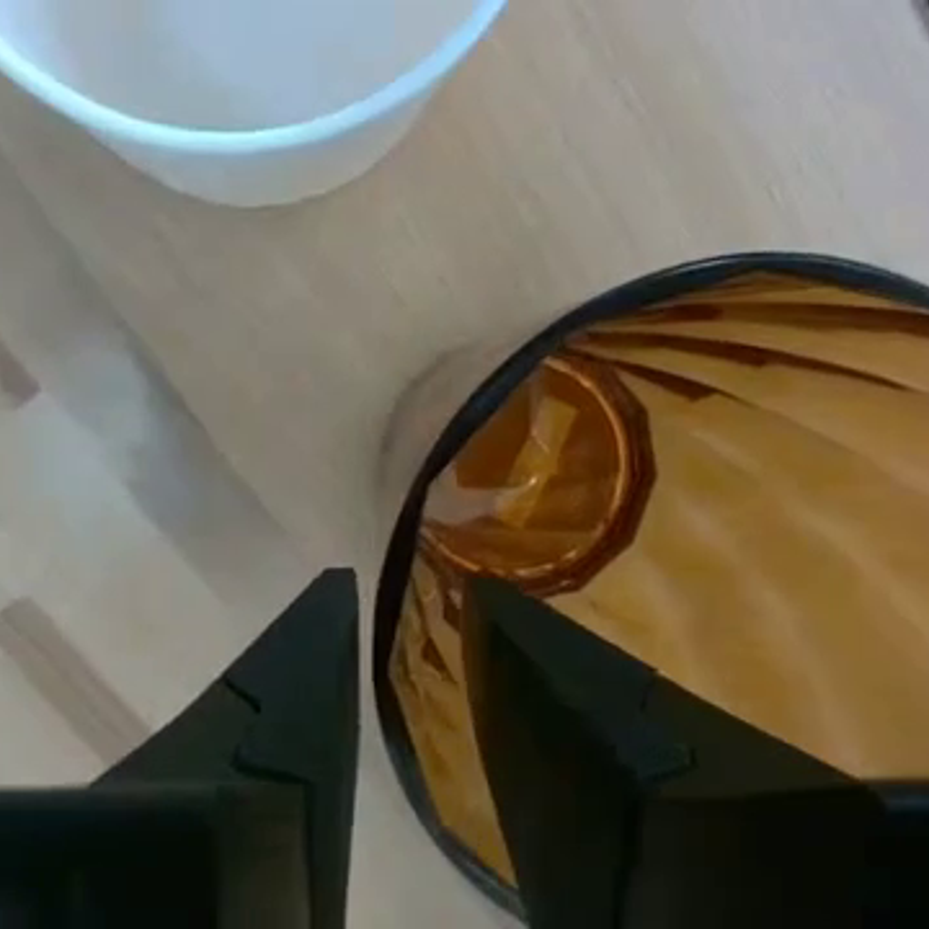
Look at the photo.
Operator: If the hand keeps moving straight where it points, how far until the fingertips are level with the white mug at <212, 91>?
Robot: The white mug at <212, 91> is 11.1 centimeters ahead.
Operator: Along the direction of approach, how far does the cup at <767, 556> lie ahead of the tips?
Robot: The cup at <767, 556> is 4.4 centimeters ahead.
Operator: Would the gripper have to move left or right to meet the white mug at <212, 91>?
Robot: Left.
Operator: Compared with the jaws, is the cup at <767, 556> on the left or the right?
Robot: My answer: right.
